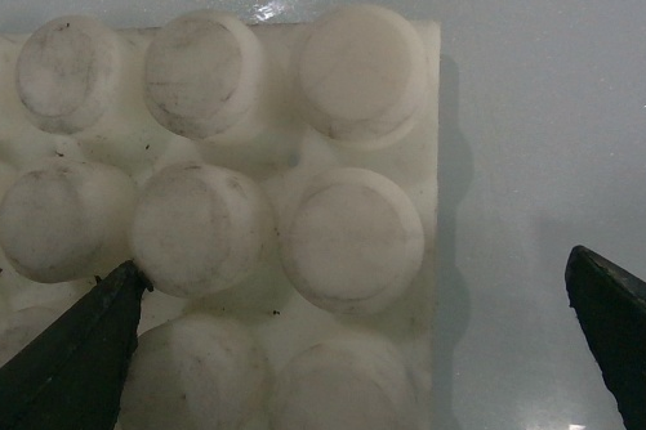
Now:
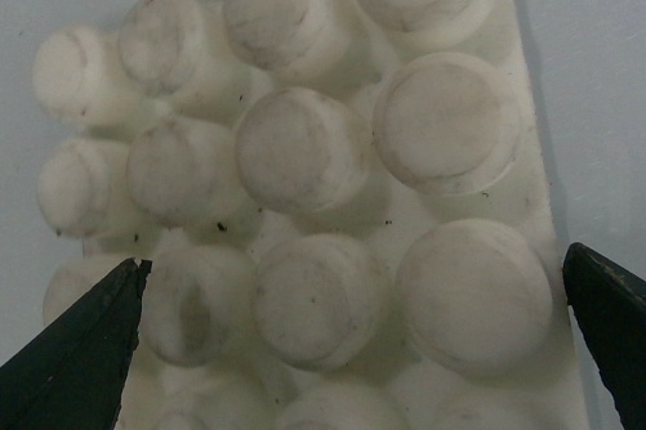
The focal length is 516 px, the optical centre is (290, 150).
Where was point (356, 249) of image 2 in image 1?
moved
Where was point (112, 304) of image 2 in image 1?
on the gripper
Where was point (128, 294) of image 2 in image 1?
on the gripper
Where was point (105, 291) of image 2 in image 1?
on the gripper
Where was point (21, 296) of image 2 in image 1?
out of view
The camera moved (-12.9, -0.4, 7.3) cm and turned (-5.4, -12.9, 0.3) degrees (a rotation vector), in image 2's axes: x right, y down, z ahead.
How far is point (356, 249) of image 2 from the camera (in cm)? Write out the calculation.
In image 1: it moved, so can't triangulate
Estimated depth ≈ 10.1 cm
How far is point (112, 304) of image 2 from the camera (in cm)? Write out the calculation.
In image 1: it moves with the camera, so can't triangulate
Estimated depth ≈ 8.5 cm
